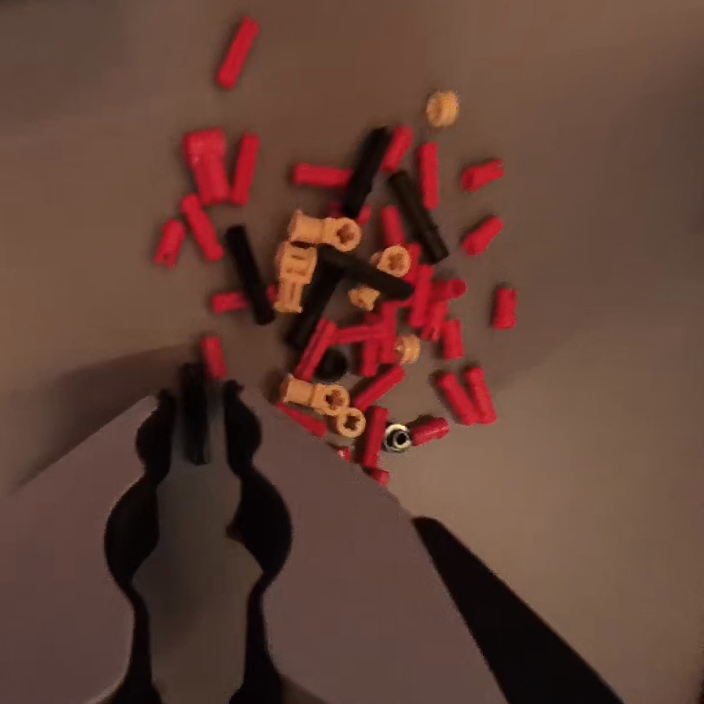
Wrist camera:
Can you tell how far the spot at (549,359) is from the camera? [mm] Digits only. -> 197
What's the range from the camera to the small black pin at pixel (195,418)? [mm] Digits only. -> 150
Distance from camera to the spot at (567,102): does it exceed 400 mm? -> No.
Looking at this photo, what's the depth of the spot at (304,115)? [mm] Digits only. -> 168
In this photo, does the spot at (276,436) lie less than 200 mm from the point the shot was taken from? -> Yes.
